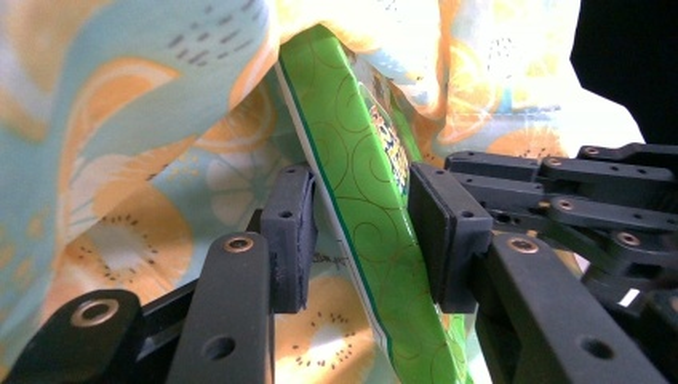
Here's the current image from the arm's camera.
The spot at <453, 135> appears at a camera distance of 6.9 in.
The spot at <626, 236> and the spot at <338, 282> sit about 3.7 in from each other.
From where the picture was taken, the spot at <574, 180> is about 5.7 in away.
Looking through the camera, the spot at <626, 236> is about 4.0 in away.
The distance from the camera to the spot at <338, 282> is 5.2 in.
